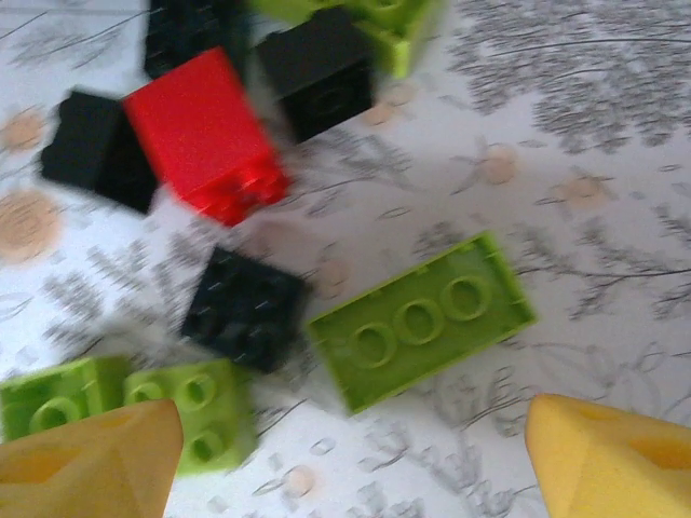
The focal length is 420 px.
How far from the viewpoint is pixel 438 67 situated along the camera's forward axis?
152mm

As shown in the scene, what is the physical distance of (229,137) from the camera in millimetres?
121

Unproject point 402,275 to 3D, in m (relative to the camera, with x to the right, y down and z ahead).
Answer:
(0.016, 0.005, 0.128)

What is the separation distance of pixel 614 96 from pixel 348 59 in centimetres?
9.6

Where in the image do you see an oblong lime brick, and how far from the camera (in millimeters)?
[421, 321], 128 millimeters

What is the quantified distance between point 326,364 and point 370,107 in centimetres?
9.1

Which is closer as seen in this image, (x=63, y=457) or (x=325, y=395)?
(x=63, y=457)

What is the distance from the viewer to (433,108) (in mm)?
150

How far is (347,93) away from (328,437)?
4.44 inches

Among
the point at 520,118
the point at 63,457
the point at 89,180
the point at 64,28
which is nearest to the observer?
the point at 63,457

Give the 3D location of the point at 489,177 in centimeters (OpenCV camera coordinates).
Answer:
(4.9, -2.8, 14.5)

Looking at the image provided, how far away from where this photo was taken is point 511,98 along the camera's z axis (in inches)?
5.85

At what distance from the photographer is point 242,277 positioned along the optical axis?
0.127 m

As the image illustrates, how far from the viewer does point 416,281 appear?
13.0cm

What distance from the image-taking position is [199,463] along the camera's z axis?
118 mm

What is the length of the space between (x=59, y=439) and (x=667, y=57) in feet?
0.671

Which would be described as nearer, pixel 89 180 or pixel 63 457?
pixel 63 457

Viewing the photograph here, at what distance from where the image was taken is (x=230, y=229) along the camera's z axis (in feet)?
0.494
